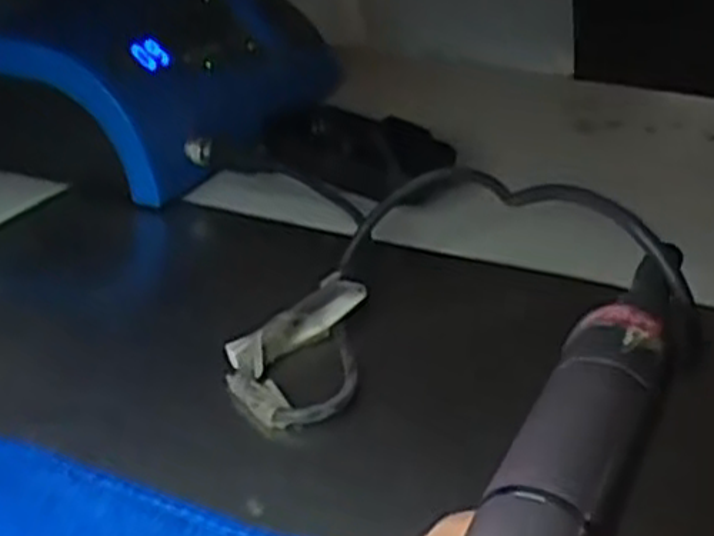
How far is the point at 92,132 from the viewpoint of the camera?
0.49 m

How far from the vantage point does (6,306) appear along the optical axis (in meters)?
0.42

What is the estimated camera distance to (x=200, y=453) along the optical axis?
33.1 cm

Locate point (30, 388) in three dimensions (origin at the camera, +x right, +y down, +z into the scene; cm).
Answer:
(-12.1, 4.4, 36.9)

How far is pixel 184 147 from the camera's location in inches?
19.95

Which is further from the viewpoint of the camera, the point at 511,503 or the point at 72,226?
the point at 72,226

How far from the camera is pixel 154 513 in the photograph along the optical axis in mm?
304

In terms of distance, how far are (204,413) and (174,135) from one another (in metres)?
0.20

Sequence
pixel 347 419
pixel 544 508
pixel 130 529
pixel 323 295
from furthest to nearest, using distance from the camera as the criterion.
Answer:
pixel 323 295, pixel 347 419, pixel 130 529, pixel 544 508

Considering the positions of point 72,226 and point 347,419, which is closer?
point 347,419

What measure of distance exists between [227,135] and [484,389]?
0.21m

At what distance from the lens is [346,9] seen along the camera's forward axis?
2.705ft

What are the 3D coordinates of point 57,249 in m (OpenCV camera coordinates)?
(-0.141, -0.009, 0.470)

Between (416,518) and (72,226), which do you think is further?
(72,226)

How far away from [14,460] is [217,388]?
7.3cm

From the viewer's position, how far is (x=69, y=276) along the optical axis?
44.8cm

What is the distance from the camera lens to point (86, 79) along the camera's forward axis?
0.47 m

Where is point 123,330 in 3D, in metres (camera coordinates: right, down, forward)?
(-0.096, 0.026, 0.406)

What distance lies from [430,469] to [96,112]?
0.847 ft

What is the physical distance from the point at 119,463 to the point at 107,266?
15.1 cm

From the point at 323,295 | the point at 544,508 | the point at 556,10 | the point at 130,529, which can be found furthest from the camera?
the point at 556,10

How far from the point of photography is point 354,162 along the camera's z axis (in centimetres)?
49.4

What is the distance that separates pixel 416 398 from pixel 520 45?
437 millimetres
